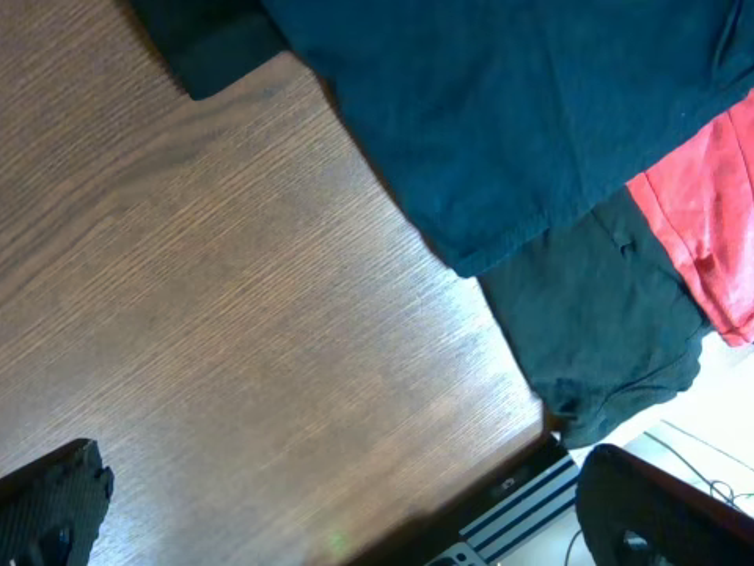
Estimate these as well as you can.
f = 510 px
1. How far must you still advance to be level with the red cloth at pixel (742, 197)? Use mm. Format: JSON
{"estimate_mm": 239}
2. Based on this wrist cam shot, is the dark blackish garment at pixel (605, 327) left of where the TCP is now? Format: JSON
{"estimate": false}
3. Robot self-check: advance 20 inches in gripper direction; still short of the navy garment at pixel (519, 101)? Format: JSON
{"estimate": false}
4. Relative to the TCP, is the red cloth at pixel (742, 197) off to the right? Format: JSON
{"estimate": true}
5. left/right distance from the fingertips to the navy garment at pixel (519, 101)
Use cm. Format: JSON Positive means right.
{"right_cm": 9.0}
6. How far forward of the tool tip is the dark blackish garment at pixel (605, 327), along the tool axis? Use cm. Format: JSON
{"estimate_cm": 22.8}
